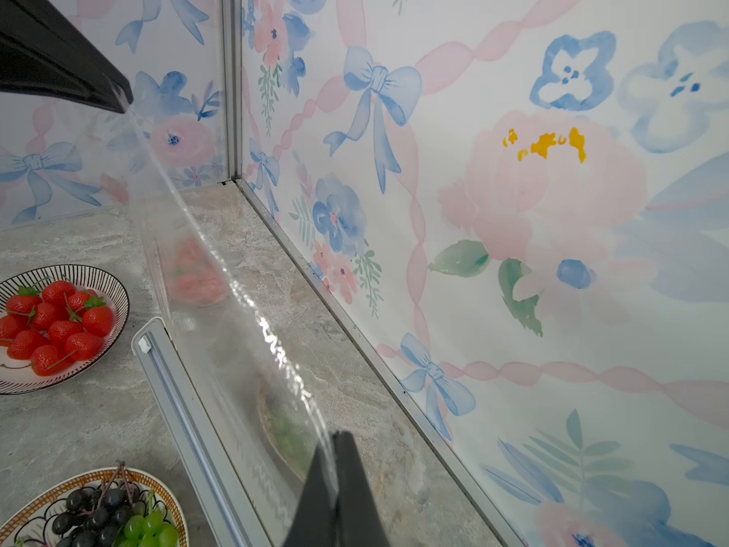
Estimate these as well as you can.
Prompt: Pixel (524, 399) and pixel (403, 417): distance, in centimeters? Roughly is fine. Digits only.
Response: 20

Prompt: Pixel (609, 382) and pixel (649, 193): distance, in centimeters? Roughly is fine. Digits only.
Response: 18

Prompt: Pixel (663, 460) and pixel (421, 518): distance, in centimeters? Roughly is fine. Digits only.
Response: 29

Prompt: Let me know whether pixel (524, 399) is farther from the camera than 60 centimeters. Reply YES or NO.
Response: NO

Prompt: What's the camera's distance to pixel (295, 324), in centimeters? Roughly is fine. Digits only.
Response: 56

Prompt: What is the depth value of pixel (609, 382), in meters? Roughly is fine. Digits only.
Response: 0.33

